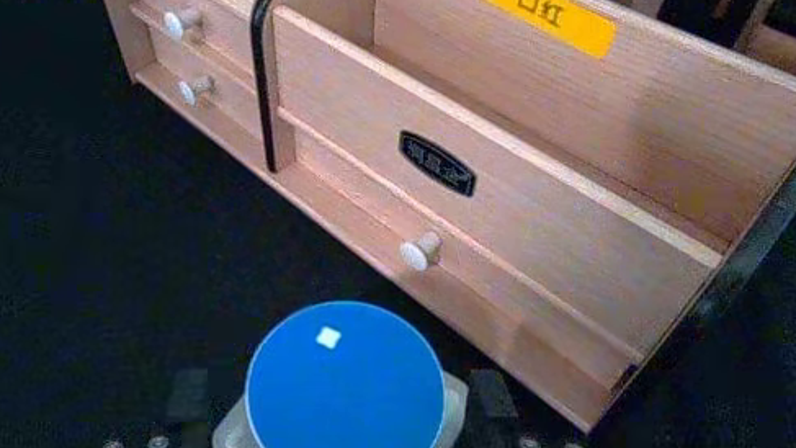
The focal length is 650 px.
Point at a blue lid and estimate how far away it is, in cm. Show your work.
Pixel: (342, 378)
Opposite edges: (245, 398), (443, 398)
Apparent size = 443 - 245 = 198 px
Real size ~ 5.2 cm
Depth = focal length * real size / apparent size = 650 * 5.2 / 198 = 17.1 cm
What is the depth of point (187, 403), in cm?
14.7
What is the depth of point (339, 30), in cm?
26.4
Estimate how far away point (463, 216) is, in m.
0.21
